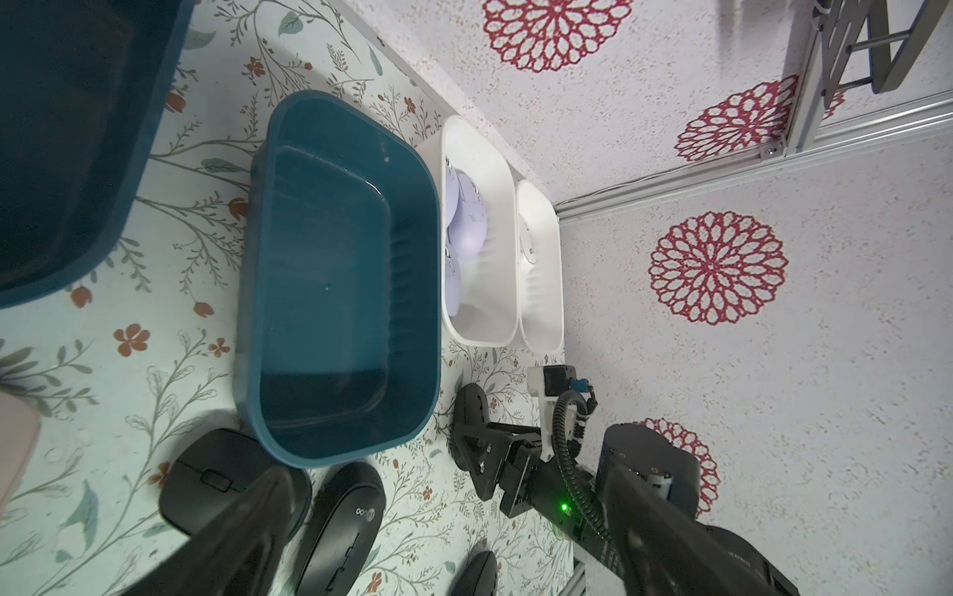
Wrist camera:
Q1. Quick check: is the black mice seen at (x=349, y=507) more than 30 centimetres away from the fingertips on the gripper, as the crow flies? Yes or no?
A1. no

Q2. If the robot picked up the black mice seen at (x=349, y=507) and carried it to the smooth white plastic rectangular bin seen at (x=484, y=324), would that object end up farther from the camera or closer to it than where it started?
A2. farther

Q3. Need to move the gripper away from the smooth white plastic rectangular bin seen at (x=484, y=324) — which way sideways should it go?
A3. left

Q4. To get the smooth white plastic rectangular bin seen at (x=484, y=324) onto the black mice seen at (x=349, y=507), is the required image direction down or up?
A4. down

